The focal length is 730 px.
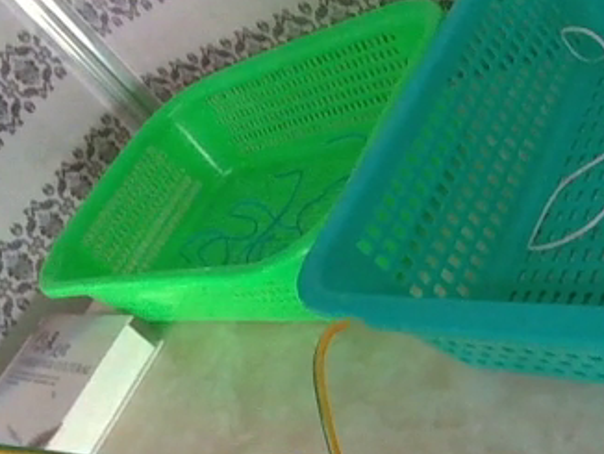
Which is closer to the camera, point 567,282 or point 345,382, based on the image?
point 567,282

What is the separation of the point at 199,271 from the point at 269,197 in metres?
0.225

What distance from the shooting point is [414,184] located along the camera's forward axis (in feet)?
1.347

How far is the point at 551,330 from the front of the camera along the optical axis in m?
0.254

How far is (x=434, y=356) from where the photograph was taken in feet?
1.401

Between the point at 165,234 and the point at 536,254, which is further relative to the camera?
the point at 165,234

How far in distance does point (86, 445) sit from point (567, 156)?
1.365 feet

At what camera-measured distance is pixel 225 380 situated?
0.538 metres

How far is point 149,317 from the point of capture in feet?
2.102

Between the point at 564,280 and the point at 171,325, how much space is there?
358mm

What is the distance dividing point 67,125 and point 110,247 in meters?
0.233

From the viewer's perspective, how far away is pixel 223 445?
0.489 metres

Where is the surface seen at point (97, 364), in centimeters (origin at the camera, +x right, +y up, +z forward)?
(-16.7, -11.2, 59.1)

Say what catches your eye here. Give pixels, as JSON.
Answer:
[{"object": "blue wire", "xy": [267, 215]}]

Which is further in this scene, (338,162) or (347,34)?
(338,162)

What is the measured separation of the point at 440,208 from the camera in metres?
0.417

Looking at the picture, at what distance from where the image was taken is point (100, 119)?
886mm

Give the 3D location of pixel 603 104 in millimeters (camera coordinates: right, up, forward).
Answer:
(196, 80, 476)
